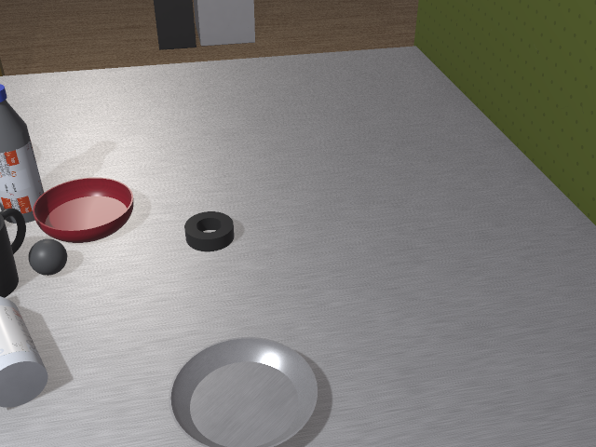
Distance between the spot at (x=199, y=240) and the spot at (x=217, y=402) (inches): 10 inches
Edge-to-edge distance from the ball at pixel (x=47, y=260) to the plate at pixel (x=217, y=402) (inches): 9 inches
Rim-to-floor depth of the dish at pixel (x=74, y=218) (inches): 1 inch
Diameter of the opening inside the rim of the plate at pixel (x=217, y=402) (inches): 5 inches
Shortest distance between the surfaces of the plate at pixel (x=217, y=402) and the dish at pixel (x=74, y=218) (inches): 10 inches
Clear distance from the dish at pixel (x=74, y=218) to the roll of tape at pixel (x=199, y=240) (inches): 3 inches
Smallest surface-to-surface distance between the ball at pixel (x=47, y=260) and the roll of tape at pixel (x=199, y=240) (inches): 6 inches
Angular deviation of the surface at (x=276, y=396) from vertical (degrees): 90 deg
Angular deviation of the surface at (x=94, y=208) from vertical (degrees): 90 deg
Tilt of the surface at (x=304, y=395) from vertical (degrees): 46 deg
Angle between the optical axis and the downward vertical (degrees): 55 deg
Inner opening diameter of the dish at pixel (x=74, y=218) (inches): 5 inches
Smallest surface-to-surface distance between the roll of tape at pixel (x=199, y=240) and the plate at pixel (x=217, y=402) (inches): 7 inches
